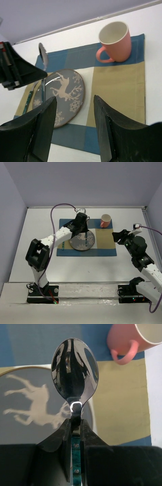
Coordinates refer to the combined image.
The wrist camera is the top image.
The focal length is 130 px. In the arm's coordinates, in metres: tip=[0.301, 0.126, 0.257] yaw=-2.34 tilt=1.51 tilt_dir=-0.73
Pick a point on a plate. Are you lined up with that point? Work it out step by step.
Plate: pixel (60, 98)
Spot straight below the gripper: (123, 139)
Offset right in the picture ≈ -0.181 m
Offset up in the picture ≈ 0.151 m
Picture right, in the arm's axes = (cos(yaw), sin(yaw)) = (cos(-2.34), sin(-2.34)) = (-0.696, -0.718)
Picture up, in the arm's axes = (-sin(yaw), cos(yaw)) = (0.718, -0.696)
Move = offset right · picture right + offset up · picture up = -0.181 · (-0.696, -0.718) + 0.151 · (0.718, -0.696) = (0.234, 0.025) m
Goal = tip + move = (0.301, 0.126) + (0.234, 0.025) = (0.535, 0.151) m
Length of the move = √(0.234² + 0.025²) = 0.235 m
Lined up (within 0.02 m)? 0.235 ≥ 0.02, so no
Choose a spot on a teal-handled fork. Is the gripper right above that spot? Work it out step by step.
Teal-handled fork: pixel (27, 101)
Spot straight below the gripper: (123, 139)
Offset right in the picture ≈ -0.340 m
Offset up in the picture ≈ 0.176 m
Picture right, in the arm's axes = (cos(yaw), sin(yaw)) = (cos(-2.34), sin(-2.34)) = (-0.696, -0.718)
Picture up, in the arm's axes = (-sin(yaw), cos(yaw)) = (0.718, -0.696)
Move = offset right · picture right + offset up · picture up = -0.340 · (-0.696, -0.718) + 0.176 · (0.718, -0.696) = (0.363, 0.122) m
Goal = tip + move = (0.301, 0.126) + (0.363, 0.122) = (0.664, 0.248) m
Length of the move = √(0.363² + 0.122²) = 0.383 m
Lined up (within 0.02 m)? 0.383 ≥ 0.02, so no
